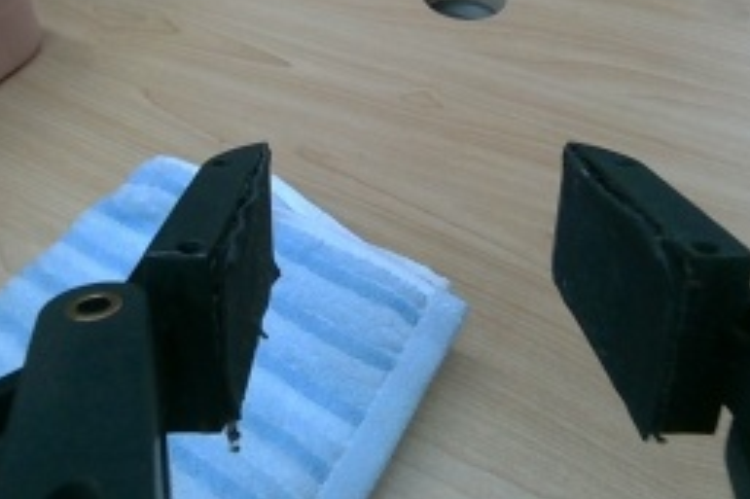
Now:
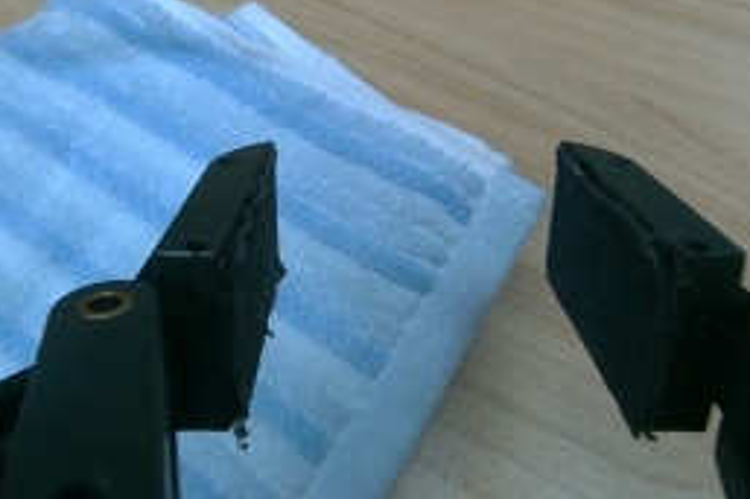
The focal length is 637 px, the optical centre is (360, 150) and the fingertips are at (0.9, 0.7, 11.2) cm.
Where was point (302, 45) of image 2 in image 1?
[307, 205]
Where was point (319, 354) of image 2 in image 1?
[323, 414]
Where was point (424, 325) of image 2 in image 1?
[389, 391]
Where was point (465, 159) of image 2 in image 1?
[415, 282]
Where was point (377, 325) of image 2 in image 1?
[359, 393]
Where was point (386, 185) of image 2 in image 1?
[364, 301]
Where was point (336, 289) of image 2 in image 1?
[333, 371]
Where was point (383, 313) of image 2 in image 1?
[363, 384]
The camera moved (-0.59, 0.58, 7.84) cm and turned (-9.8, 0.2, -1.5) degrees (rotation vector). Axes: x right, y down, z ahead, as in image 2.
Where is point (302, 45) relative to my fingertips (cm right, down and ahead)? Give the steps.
Same point in image 1: (307, 205)
Lens distortion: small
With the camera's turn undone = (307, 205) rotated by (9.8, -0.2, 1.5) degrees = (305, 94)
Parallax in y = 94 - 45 = 49 px
Pixels from centre = 94 - 150 = -56 px
Depth = (focal length · move down - pixels from centre · move ahead) / parallax = (637 · 0.58 - (-56) · 7.84) / 49 = (369.46 - (-439.04)) / 49 = 808.5 / 49 = 16.5 cm
Right of the camera = (x - centre x) · depth / focal length = (302 - 360) · 16.5 / 637 = -1.5 cm
Down from the camera = (y - centre y) · depth / focal length = (45 - 150) · 16.5 / 637 = -2.7 cm
From the fingertips = (right, down, depth) - fingertips = (-1.5, -2.7, 16.5) - (0.9, 0.7, 11.2) = (-2.4, -3.4, 5.3) cm
Between the fingers? no
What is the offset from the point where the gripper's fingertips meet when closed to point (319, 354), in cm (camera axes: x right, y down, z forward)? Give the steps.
Same point in image 1: (323, 414)
Lens distortion: small
With the camera's turn undone = (323, 414) rotated by (9.8, -0.2, 1.5) degrees = (318, 293)
Parallax in y = 293 - 354 = -61 px
Pixels from centre = 293 - 150 = 143 px
Depth = (focal length · move down - pixels from centre · move ahead) / parallax = (637 · 0.58 - 143 · 7.84) / (-61) = (369.46 - 1121.12) / (-61) = -751.66 / (-61) = 12.3 cm
Right of the camera = (x - centre x) · depth / focal length = (319 - 360) · 12.3 / 637 = -0.8 cm
Down from the camera = (y - centre y) · depth / focal length = (354 - 150) · 12.3 / 637 = 3.9 cm
From the fingertips = (right, down, depth) - fingertips = (-0.8, 3.9, 12.3) - (0.9, 0.7, 11.2) = (-1.7, 3.2, 1.1) cm
Between the fingers? no
